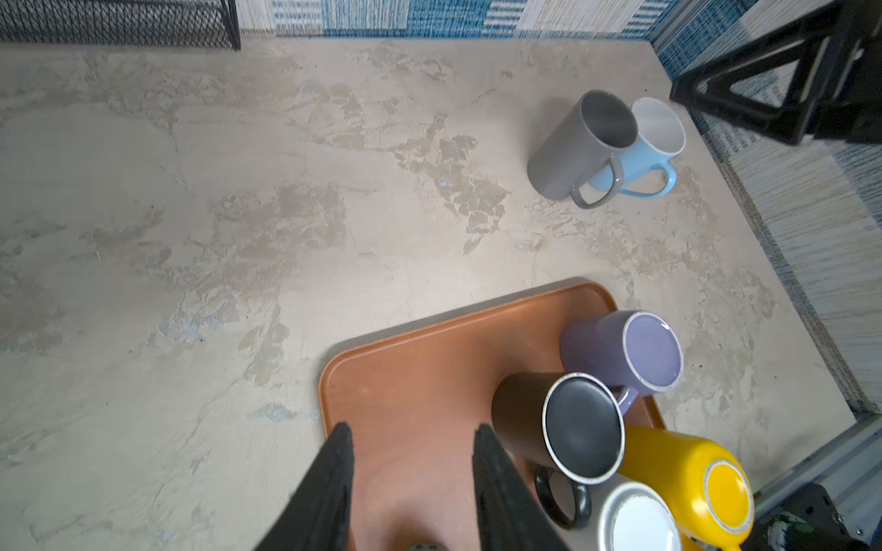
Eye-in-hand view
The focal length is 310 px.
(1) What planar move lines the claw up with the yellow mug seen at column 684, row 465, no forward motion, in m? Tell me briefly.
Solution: It needs 0.236 m right and 0.185 m down.
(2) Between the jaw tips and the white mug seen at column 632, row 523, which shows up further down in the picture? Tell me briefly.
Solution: The white mug seen at column 632, row 523 is further down in the picture.
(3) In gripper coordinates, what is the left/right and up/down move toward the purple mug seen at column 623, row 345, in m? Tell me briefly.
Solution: Move the gripper 0.199 m right and 0.112 m down.
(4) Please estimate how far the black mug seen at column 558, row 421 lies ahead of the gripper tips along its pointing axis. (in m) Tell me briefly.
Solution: Approximately 0.114 m.
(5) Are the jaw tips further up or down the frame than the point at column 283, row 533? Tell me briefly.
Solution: In the frame, the jaw tips appear further up.
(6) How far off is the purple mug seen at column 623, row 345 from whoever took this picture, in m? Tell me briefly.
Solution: 0.301 m or so.
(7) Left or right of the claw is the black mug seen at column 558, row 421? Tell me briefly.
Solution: Right, no doubt.
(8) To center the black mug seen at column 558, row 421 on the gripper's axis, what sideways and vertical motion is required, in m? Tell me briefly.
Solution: Shift 0.116 m right and 0.137 m down.
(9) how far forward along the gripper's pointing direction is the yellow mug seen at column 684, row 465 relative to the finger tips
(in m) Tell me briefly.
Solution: Estimated 0.107 m.
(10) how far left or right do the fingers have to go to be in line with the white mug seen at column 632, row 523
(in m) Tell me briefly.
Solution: Just about 0.177 m right.
